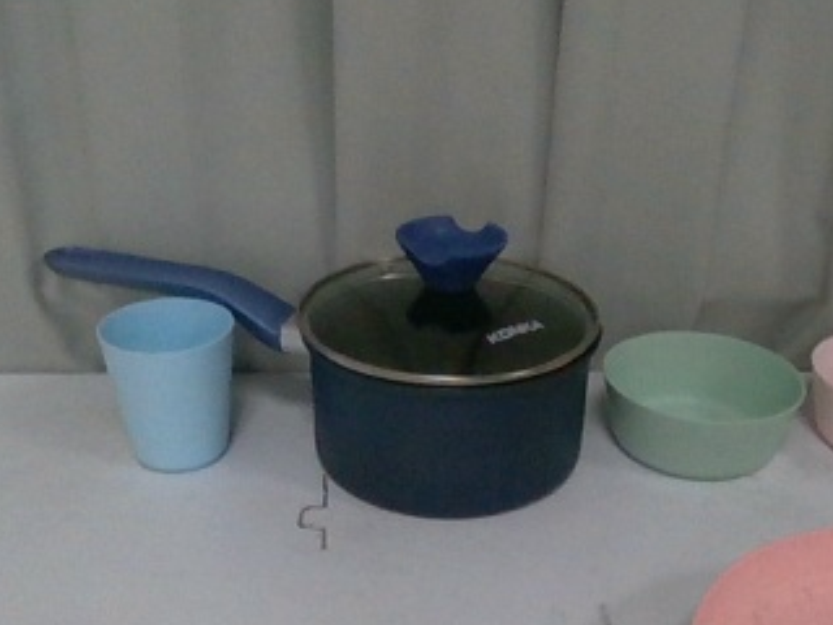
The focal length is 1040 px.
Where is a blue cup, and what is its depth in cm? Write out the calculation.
Pixel: (170, 342)
Opposite edges: (165, 298), (165, 470)
Size in the image = 470 - 298 = 172 px
Physical size ~ 10.2 cm
Distance from the camera = focal length * physical size / size in the image = 1040 * 10.2 / 172 = 61.7 cm
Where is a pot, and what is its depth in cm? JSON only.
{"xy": [493, 342], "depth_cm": 54.8}
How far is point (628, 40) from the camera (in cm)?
57.0
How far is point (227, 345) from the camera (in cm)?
58.3
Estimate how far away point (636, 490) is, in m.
0.595
